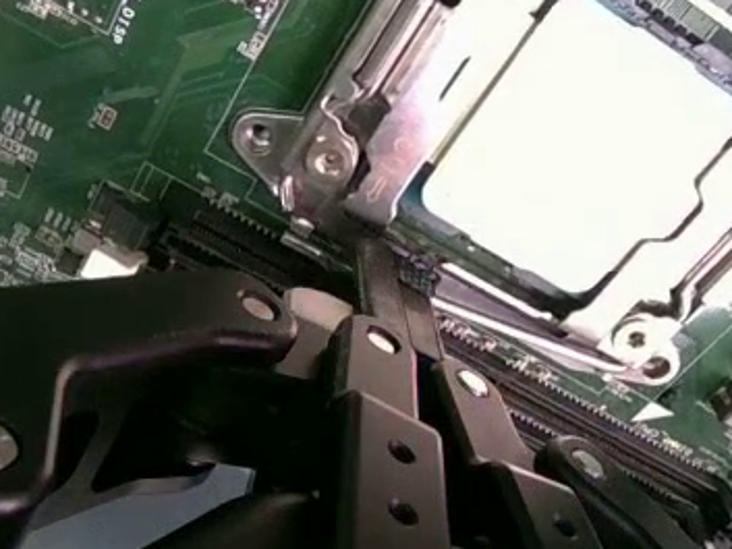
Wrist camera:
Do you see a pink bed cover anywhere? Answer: No.
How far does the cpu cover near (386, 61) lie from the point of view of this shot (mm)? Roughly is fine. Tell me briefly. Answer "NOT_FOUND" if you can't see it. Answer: The cpu cover near (386, 61) sits about 136 mm away.
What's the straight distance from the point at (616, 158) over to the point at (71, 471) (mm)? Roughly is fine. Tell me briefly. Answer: 101 mm
